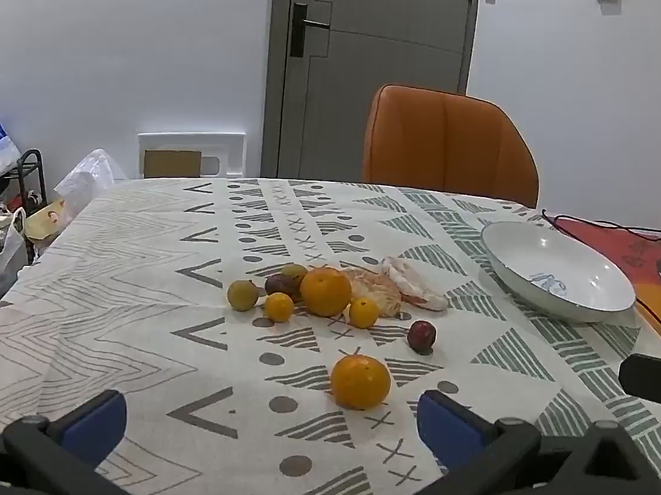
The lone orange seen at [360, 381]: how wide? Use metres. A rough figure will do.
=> Looks like 0.04 m.
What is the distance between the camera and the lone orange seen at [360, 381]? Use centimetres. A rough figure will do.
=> 27 cm, roughly.
